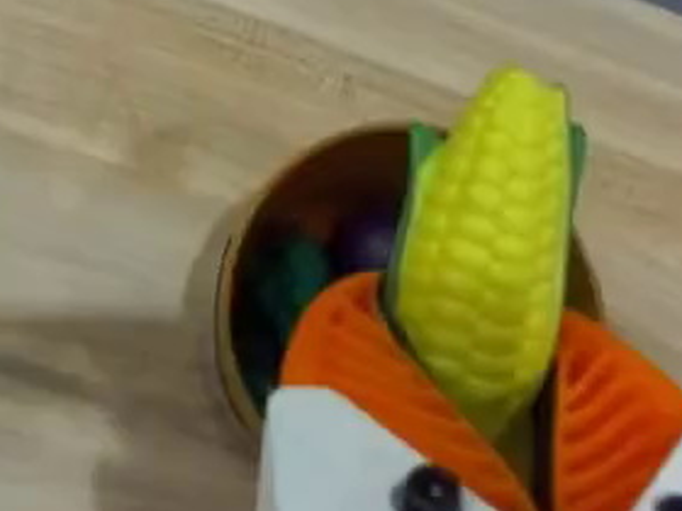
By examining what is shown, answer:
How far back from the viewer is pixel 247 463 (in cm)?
37.3

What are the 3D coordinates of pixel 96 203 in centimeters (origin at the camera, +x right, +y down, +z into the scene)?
(-10.7, -2.3, 38.0)

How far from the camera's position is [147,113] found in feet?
1.30

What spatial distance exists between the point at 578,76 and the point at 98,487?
313mm

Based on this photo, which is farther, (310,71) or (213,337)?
(310,71)

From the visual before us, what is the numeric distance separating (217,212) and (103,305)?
67 mm

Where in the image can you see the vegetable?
(488, 232)

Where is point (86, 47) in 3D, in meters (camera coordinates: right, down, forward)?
(-0.116, -0.095, 0.396)

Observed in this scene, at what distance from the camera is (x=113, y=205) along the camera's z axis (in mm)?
382

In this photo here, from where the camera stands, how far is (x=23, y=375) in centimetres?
35.2

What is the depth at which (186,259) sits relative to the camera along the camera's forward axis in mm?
387

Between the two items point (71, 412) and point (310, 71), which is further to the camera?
point (310, 71)

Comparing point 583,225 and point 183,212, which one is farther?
point 583,225

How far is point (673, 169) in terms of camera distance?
1.575 ft

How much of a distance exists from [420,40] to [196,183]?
0.14 meters

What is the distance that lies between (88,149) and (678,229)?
0.30 metres

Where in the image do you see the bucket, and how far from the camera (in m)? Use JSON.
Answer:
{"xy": [256, 295], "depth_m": 0.335}

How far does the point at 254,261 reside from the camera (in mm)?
334

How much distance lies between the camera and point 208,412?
37.3cm
